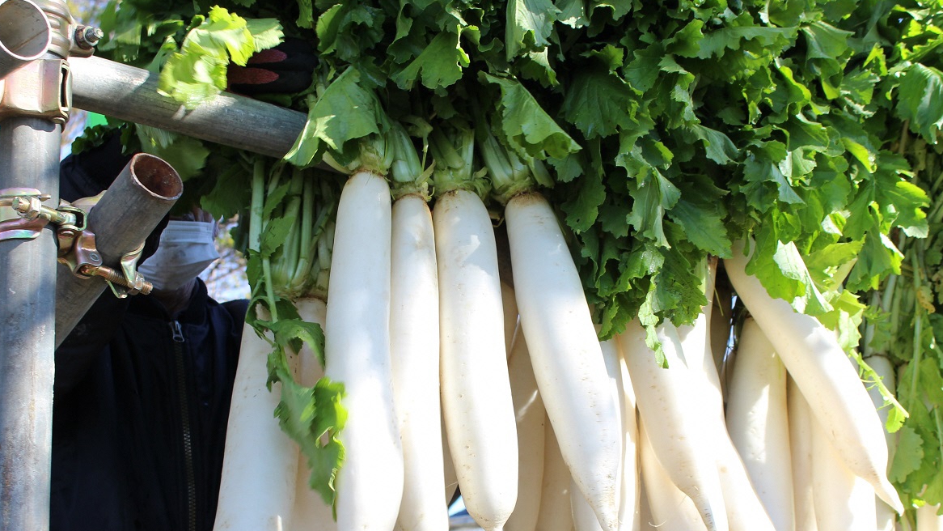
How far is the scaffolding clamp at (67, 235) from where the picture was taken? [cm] 97.8 centimetres
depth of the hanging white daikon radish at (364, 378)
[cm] 111.8 centimetres
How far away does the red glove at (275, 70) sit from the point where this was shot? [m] 1.157 metres
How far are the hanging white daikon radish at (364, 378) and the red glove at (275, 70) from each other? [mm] 274 millimetres
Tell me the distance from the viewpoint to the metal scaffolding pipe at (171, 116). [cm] 106.8 centimetres
